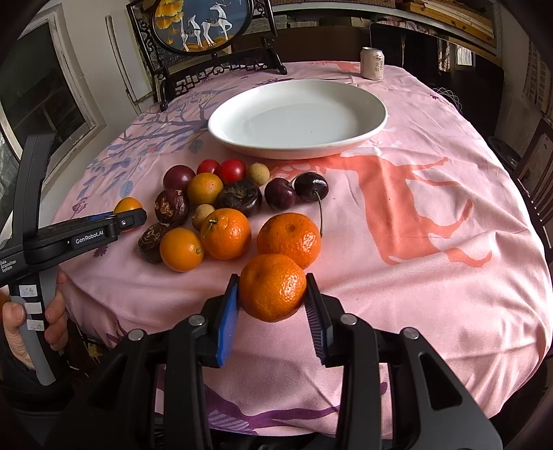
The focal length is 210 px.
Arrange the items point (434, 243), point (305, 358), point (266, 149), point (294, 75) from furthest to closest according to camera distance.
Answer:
point (294, 75)
point (266, 149)
point (434, 243)
point (305, 358)

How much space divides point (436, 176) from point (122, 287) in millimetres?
329

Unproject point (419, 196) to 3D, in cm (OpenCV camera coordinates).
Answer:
(14.5, -3.0, 17.5)

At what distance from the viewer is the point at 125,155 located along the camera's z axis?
0.360 meters

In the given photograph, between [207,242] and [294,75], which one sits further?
[294,75]

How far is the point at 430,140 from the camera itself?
0.222m

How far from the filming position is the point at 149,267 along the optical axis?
0.569ft

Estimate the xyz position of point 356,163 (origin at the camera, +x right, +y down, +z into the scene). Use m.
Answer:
(0.092, -0.070, 0.218)

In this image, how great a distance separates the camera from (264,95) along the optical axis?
0.336 meters

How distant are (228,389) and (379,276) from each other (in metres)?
0.126

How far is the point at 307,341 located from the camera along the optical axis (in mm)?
114

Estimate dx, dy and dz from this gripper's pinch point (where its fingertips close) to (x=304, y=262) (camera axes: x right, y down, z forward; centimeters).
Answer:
(1.9, -1.3, 0.9)

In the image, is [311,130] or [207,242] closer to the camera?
[207,242]

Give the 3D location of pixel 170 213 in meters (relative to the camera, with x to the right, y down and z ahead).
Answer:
(-0.101, -0.012, 0.191)

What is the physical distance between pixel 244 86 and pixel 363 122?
1.153ft

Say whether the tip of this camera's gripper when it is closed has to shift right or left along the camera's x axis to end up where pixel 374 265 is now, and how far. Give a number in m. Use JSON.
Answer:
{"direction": "right", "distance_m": 0.075}

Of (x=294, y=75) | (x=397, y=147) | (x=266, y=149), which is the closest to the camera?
(x=266, y=149)

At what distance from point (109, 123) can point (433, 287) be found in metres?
1.648

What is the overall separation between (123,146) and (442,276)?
24.55 inches

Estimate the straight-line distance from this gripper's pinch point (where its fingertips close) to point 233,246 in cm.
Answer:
4.4

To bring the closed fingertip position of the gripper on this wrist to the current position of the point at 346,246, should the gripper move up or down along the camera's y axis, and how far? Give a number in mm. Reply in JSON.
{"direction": "up", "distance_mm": 21}

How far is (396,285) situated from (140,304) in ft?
0.594

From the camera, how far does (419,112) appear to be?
277mm

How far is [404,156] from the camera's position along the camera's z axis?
0.212 metres

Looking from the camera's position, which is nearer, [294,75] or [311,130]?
[311,130]

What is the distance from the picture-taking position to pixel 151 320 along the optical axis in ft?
0.390

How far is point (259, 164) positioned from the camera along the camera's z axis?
207mm
